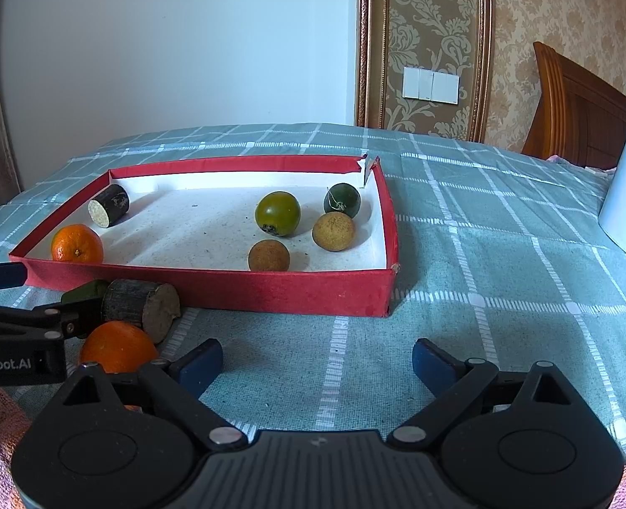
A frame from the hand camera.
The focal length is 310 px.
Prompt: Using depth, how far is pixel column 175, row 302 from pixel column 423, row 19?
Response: About 88.4 cm.

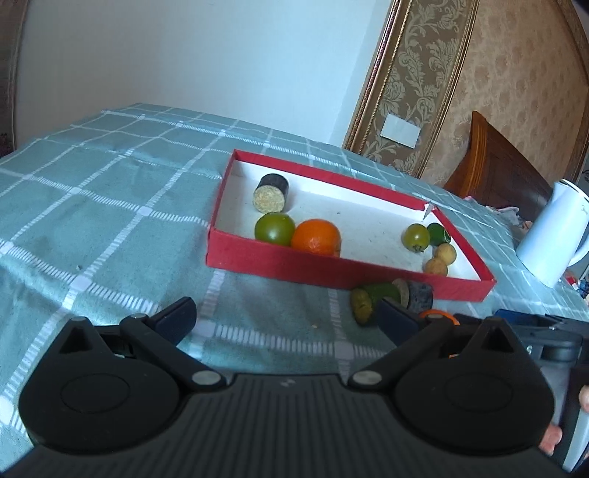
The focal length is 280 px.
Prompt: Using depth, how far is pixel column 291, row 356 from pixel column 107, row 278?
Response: About 13.2 cm.

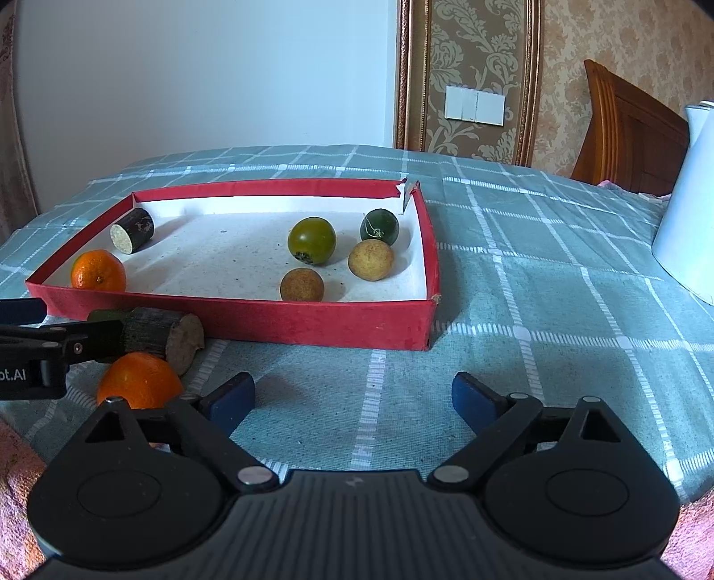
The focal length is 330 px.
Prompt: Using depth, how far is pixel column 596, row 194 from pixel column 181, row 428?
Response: About 68.6 cm.

